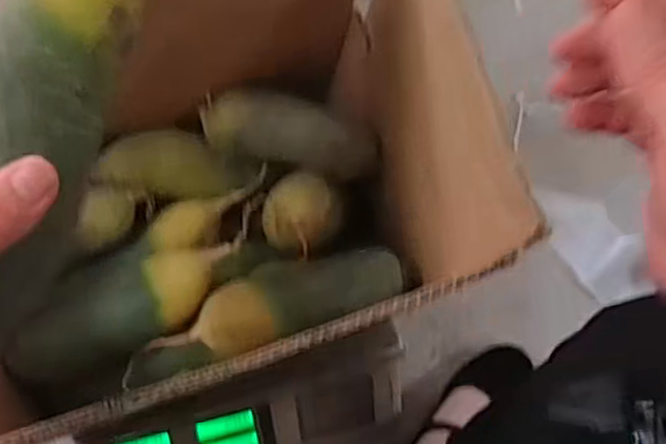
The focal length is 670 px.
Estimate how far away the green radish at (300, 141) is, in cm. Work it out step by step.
Opposite edges: (200, 110), (377, 153)
Real span ≈ 13.4 cm
Span in pixels = √((377 - 200)² + (153 - 110)²) = 182 px
Distance = focal length · real span / span in pixels = 670 · 13.4 / 182 = 49.3 cm
